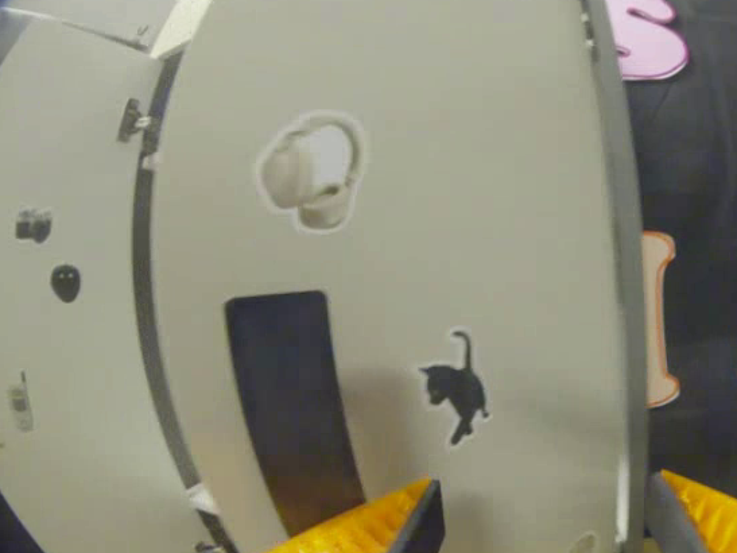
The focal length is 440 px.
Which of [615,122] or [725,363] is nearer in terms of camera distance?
[615,122]

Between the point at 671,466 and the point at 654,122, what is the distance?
2.216ft

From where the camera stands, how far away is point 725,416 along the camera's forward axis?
497 mm

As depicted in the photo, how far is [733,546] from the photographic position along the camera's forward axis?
5.7 cm

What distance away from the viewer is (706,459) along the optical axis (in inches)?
20.11

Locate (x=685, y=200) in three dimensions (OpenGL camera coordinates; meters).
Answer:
(0.467, 0.145, -0.517)

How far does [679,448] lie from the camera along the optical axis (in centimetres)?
53.2

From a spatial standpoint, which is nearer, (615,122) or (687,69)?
(615,122)

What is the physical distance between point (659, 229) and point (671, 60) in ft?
1.144

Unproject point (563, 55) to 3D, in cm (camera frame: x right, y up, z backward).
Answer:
(11.4, 17.3, -23.6)

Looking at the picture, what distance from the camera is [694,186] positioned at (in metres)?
0.509

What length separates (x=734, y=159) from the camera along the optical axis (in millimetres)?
480

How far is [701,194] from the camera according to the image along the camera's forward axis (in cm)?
50.6

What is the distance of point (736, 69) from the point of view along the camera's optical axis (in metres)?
0.467

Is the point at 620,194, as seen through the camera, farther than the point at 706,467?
No

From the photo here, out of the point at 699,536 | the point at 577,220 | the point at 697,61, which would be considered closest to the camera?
the point at 699,536

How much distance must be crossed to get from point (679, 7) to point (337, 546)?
36.71 inches

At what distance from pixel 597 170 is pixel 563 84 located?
0.232 ft

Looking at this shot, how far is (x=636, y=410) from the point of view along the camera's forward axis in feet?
0.793

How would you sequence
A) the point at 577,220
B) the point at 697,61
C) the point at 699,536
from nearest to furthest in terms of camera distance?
the point at 699,536 < the point at 577,220 < the point at 697,61

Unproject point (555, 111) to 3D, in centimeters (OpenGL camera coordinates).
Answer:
(10.6, 11.9, -23.1)

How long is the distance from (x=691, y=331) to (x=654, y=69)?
0.504 meters
